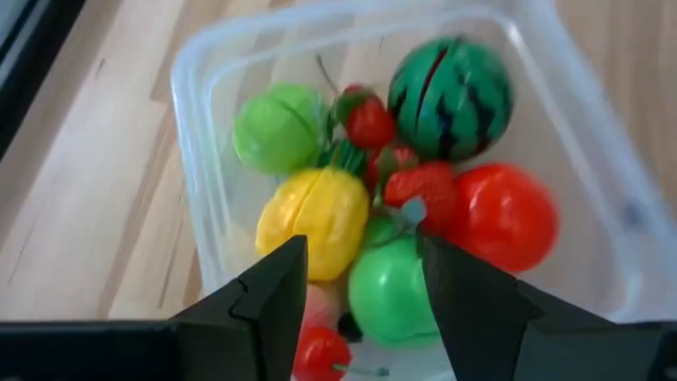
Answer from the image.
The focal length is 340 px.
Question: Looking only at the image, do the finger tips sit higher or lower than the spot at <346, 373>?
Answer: Higher

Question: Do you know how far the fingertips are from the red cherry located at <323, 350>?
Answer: Around 59 mm

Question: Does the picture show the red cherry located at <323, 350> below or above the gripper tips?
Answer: Below

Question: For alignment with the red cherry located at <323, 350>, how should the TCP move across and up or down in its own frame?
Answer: Left 18 mm, down 54 mm

